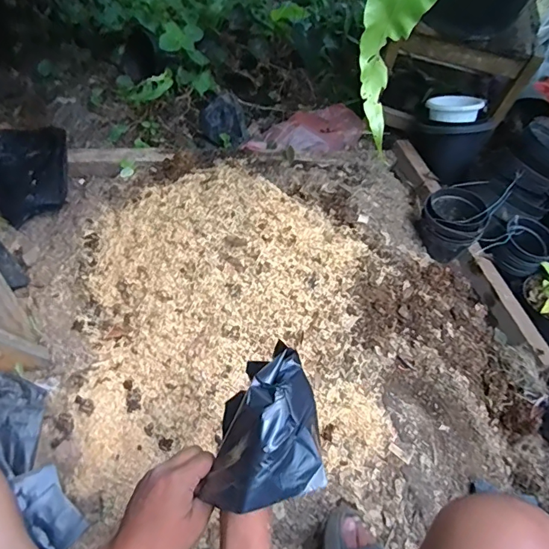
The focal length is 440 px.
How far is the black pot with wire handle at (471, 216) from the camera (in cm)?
103.6
